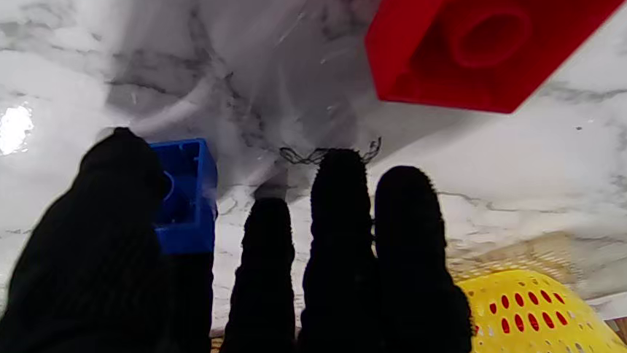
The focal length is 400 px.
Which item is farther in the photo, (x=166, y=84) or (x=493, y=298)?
(x=493, y=298)

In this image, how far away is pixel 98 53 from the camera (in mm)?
93

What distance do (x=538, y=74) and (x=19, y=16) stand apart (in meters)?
0.112

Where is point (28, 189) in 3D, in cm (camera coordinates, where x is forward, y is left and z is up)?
(14.0, 11.1, -0.5)

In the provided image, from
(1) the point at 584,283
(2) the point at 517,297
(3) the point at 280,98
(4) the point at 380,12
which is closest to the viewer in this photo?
(4) the point at 380,12

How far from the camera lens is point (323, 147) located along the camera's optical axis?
13.7cm

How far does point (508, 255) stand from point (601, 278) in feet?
0.311

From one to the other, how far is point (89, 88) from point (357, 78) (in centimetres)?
7.4

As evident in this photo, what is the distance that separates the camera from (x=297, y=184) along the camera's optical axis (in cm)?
15.5

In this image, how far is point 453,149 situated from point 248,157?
71mm

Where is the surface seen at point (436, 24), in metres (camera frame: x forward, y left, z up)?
(0.083, -0.024, 0.030)

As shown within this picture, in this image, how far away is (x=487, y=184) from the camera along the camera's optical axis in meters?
0.169

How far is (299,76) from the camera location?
108mm

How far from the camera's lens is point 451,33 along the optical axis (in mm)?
79

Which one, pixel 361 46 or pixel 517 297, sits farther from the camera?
pixel 517 297

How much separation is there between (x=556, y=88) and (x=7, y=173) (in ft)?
0.593

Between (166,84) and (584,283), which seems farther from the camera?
(584,283)

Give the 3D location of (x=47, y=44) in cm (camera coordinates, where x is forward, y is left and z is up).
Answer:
(8.9, 6.5, 3.2)

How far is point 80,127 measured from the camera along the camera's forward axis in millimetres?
115

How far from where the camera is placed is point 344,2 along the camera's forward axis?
9.1 cm

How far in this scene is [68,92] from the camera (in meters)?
0.102

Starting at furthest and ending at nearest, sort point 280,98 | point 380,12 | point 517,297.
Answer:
point 517,297 > point 280,98 > point 380,12
